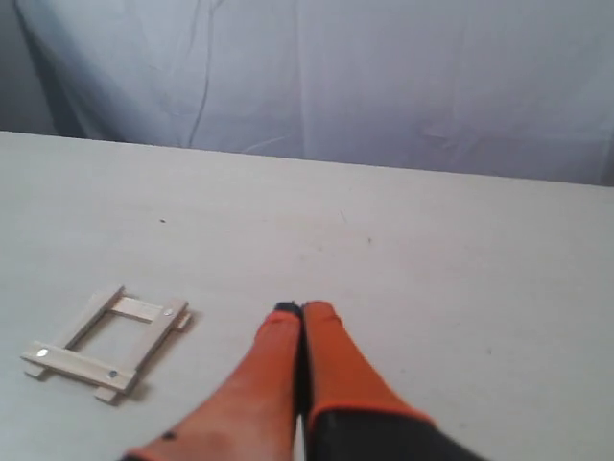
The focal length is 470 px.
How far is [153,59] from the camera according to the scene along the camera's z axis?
84.5 cm

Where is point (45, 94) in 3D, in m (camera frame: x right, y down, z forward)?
(-0.531, -0.236, 0.976)

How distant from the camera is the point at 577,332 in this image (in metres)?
0.431

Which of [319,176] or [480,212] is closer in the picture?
[480,212]

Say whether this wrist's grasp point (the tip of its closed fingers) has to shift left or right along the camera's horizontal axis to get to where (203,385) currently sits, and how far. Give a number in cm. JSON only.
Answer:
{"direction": "left", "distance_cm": 8.5}

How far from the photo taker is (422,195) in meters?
0.624

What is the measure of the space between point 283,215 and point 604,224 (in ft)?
1.250

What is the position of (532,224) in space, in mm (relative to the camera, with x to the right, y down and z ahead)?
(269, 17, 565)

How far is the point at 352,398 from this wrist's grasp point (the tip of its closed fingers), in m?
0.045

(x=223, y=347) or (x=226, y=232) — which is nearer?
(x=223, y=347)

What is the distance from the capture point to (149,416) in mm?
380

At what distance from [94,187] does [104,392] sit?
35.5 centimetres

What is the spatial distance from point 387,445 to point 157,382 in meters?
0.387

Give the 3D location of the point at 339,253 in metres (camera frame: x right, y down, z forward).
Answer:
(0.038, 0.048, 0.534)

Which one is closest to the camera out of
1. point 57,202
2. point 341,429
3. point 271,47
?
point 341,429

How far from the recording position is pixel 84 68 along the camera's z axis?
0.905 meters

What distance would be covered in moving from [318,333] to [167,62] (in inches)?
32.78

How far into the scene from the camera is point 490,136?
736mm

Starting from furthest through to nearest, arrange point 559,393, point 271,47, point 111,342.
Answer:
point 271,47 → point 111,342 → point 559,393

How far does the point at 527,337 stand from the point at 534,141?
39.1cm

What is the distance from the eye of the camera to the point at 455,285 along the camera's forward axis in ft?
1.591

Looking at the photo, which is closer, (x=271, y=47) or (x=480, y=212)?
(x=480, y=212)

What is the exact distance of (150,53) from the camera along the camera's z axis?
839mm

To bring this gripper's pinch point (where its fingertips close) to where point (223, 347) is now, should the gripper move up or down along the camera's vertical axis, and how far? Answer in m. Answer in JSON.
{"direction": "down", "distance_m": 0.093}

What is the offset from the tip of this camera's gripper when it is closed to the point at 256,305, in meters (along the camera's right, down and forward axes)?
(-0.049, 0.064, 0.354)

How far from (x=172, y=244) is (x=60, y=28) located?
564 mm

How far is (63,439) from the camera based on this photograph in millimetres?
366
